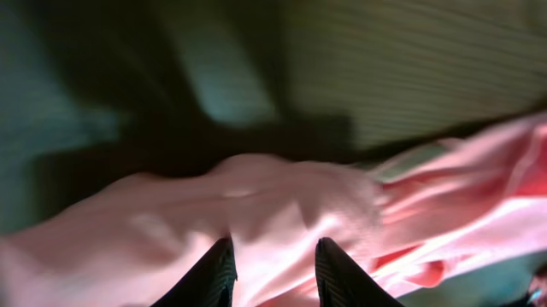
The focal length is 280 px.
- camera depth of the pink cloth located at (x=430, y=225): 16.7 cm
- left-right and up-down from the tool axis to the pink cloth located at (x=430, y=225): Right 9.4 cm and down 4.0 cm
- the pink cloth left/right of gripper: Right
